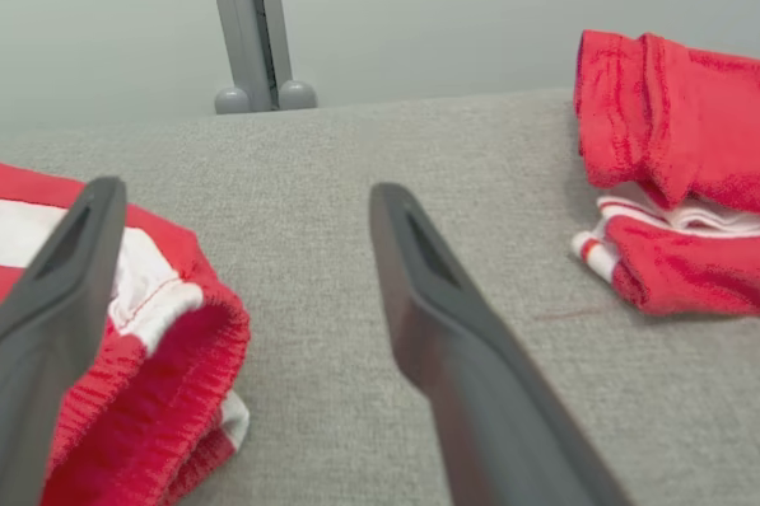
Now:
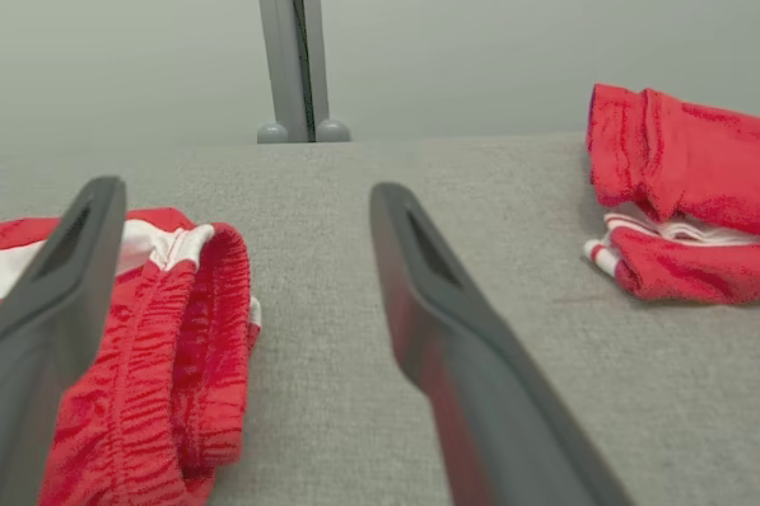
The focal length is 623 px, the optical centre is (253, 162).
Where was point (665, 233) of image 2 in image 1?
[675, 222]
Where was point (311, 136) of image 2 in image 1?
[273, 100]
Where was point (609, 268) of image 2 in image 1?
[604, 271]
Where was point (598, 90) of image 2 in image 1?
[588, 38]
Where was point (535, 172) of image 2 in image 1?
[512, 141]
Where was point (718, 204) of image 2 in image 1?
[743, 182]
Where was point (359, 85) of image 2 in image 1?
[323, 42]
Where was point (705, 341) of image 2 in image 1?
[732, 371]
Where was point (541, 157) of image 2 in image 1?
[520, 121]
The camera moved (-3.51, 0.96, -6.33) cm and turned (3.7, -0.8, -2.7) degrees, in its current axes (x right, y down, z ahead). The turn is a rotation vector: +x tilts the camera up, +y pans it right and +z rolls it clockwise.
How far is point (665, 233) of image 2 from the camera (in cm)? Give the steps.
In image 1: (675, 222)
Lens distortion: small
With the camera's turn undone = (675, 222) rotated by (-3.7, 0.8, 2.7) degrees = (688, 284)
Parallax in y = 284 − 233 = 51 px
Pixels from centre = 284 − 162 = 122 px
Depth = (focal length × move down − pixels from centre × move ahead) ÷ parallax = (623 × 0.96 − 122 × (-6.33)) ÷ 51 = (598.08 − (-772.26)) ÷ 51 = 1370.34 ÷ 51 = 26.9 cm
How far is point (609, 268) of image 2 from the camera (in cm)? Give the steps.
In image 1: (604, 271)
Lens distortion: small
With the camera's turn undone = (604, 271) rotated by (-3.7, 0.8, 2.7) degrees = (614, 331)
Parallax in y = 331 − 268 = 63 px
Pixels from centre = 331 − 162 = 169 px
Depth = (focal length × move down − pixels from centre × move ahead) ÷ parallax = (623 × 0.96 − 169 × (-6.33)) ÷ 63 = (598.08 − (-1069.77)) ÷ 63 = 1667.85 ÷ 63 = 26.5 cm
